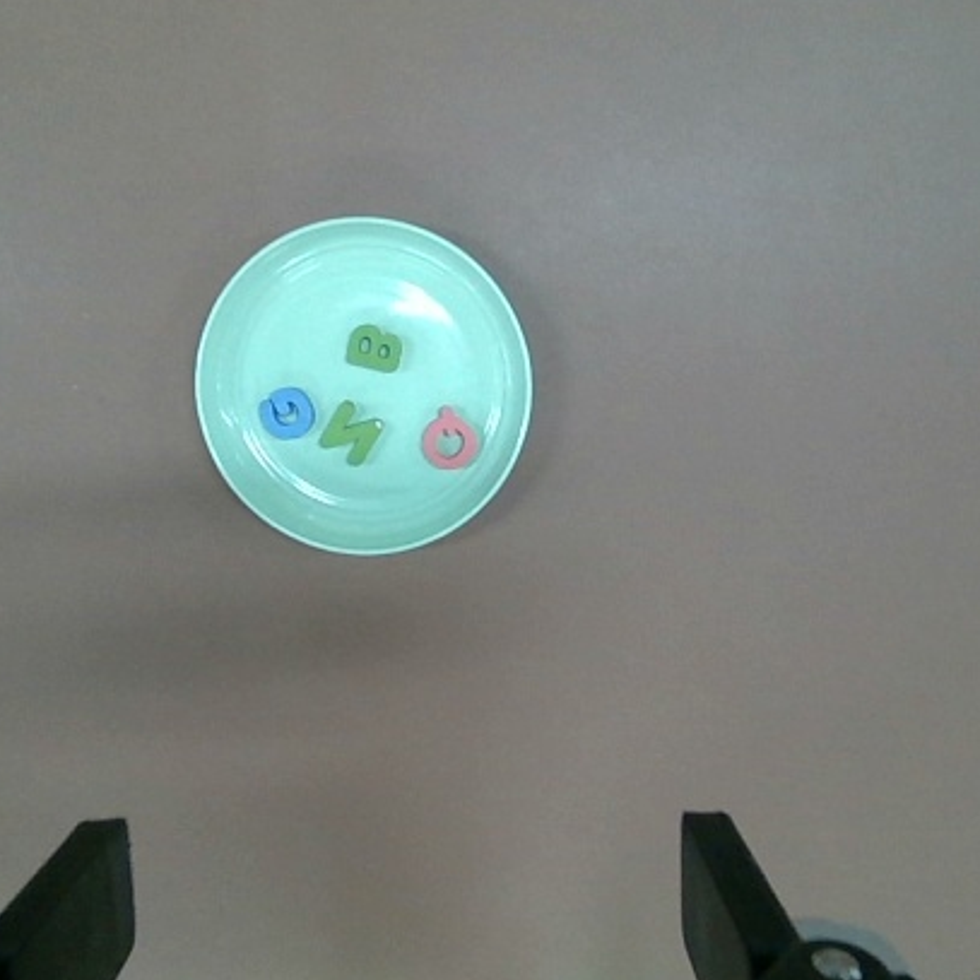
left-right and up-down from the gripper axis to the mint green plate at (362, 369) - 49 millimeters left, then 87 millimeters up.
